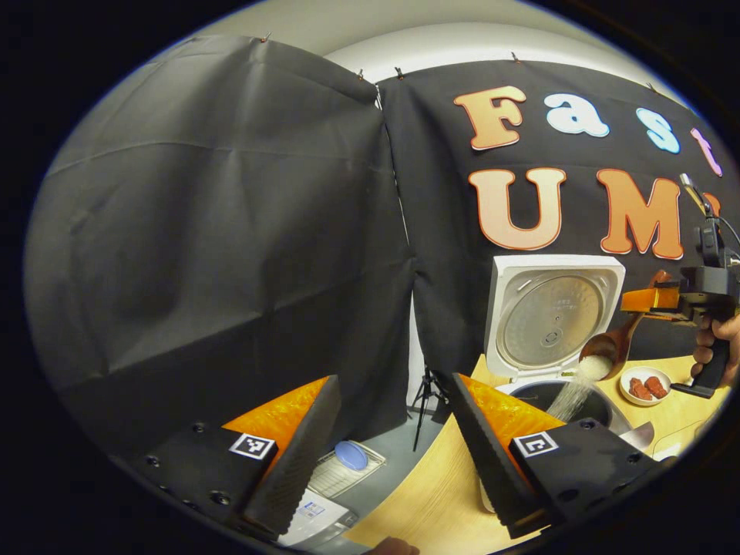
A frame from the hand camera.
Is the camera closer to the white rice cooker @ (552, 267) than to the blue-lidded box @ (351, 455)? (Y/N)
Y
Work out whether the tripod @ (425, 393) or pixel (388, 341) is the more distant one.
the tripod @ (425, 393)
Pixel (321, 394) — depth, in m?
about 0.120 m
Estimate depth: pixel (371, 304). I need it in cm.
about 79.2 cm
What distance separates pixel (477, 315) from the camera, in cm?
about 88.5 cm
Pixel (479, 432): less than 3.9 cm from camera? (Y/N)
N
